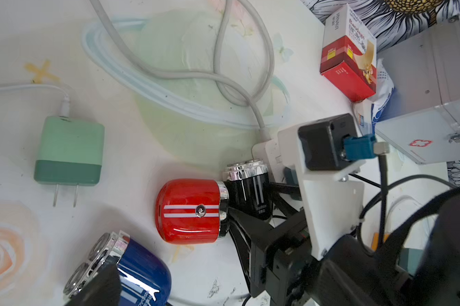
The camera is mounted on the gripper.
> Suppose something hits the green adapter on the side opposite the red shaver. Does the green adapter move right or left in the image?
right
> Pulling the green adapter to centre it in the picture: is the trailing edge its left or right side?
left
